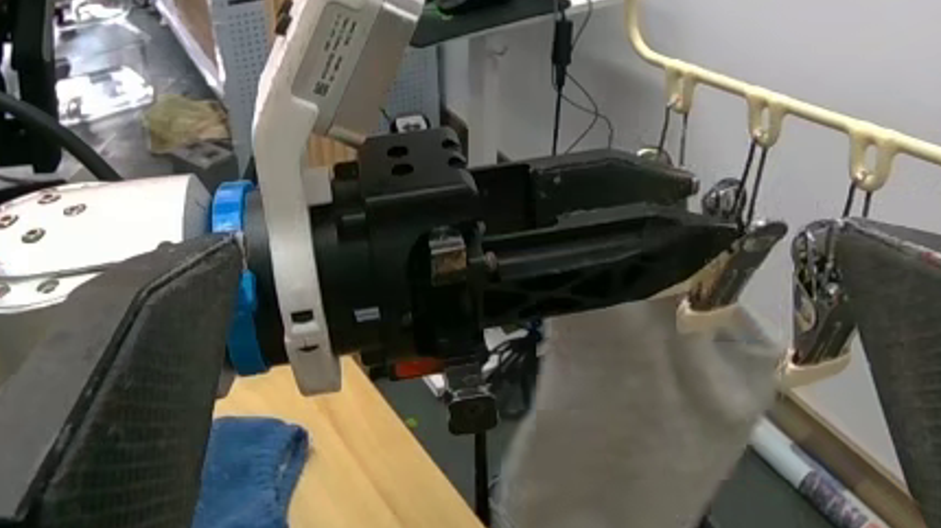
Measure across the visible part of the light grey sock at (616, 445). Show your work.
True size: about 7.9 cm
Edge pixels: (526, 416), (724, 480)
Size in the image = sqrt((724 - 526)^2 + (480 - 416)^2) = 208 px
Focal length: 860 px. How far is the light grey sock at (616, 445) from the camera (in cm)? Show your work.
Depth = focal length * true size / size in the image = 860 * 7.9 / 208 = 32.7 cm
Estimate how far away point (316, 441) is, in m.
0.449
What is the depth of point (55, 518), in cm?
6.0
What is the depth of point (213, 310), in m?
0.096
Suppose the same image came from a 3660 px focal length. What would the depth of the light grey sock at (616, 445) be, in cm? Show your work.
Depth = focal length * true size / size in the image = 3660 * 7.9 / 208 = 139.0 cm
